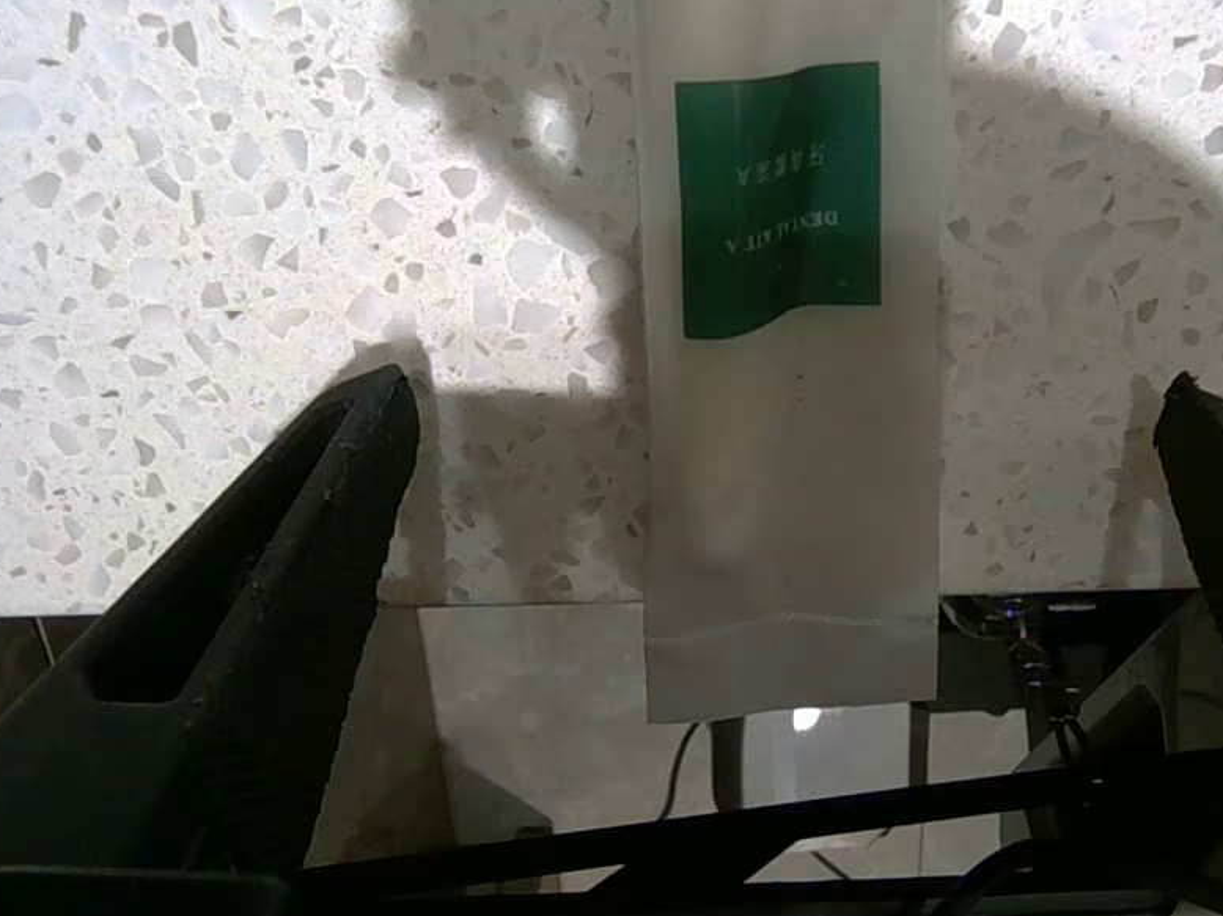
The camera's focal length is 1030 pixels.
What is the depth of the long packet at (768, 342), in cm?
13.2
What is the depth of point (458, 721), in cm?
119.6
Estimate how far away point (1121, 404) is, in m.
0.14
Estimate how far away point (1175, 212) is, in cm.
12.5
